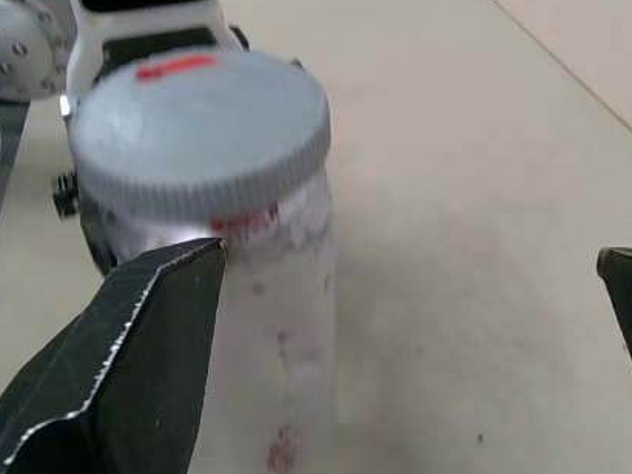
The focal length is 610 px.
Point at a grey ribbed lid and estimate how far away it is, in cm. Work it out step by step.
Location: (193, 135)
Edge pixels: (70, 134), (329, 134)
Apparent size = 329 − 70 = 259 px
Physical size ≈ 4.9 cm
Depth = focal length × physical size ÷ apparent size = 610 × 4.9 ÷ 259 = 11.5 cm
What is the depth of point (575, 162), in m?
0.383
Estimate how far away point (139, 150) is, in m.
0.108
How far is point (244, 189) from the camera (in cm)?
10.5
